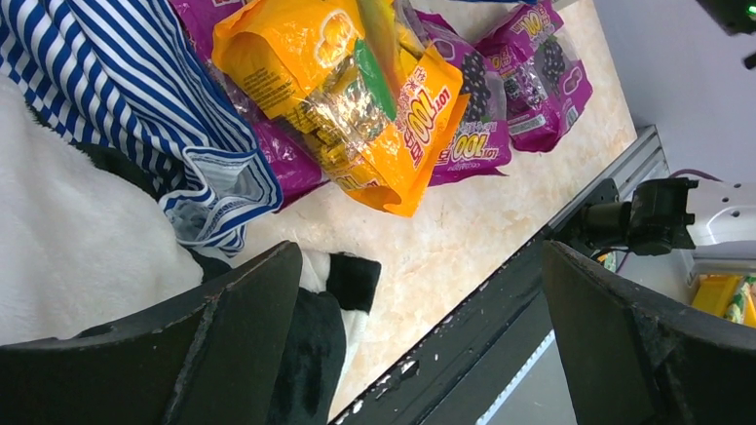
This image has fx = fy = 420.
**Scanning sideways across the image, starting from which edge, right or left, would the blue-and-white striped cloth at column 98, row 61 turn up later?**
right

**Suppose the blue-and-white striped cloth at column 98, row 61 gets nudged to the left in the picture; would it end up more centred?**
no

